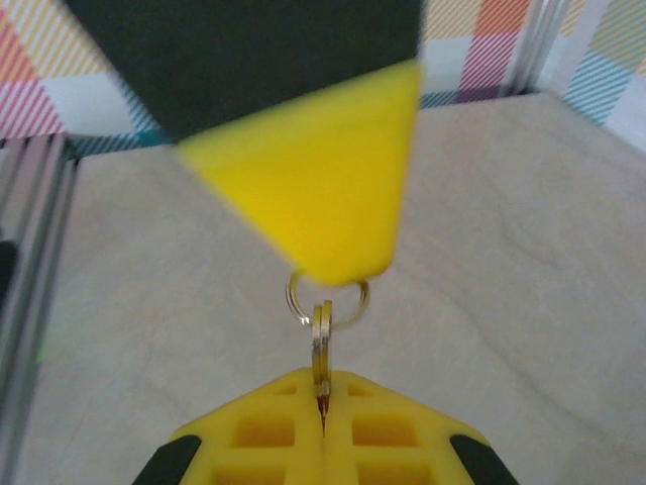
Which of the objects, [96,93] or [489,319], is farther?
[96,93]

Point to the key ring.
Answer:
[294, 299]

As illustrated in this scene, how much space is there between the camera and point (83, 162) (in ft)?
1.631

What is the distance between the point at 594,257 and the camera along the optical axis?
0.394 m

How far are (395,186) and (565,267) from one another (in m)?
0.401

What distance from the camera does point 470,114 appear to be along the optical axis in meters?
0.587

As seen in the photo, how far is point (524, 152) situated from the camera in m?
0.522

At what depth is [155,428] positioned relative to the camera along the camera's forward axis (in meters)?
0.278

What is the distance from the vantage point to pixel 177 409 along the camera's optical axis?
0.287 meters

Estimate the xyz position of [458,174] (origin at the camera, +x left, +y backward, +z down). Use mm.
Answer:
(-173, -487, -86)

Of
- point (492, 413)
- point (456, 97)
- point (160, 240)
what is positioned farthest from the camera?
point (456, 97)

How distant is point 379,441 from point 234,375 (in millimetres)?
257

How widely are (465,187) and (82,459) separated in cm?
44.4

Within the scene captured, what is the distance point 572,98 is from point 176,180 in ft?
1.968

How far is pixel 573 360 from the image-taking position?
0.317 meters

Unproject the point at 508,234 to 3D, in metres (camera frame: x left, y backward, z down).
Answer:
(-0.199, -0.414, -0.009)

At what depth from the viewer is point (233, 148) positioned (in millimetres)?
53

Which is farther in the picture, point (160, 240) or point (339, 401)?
point (160, 240)
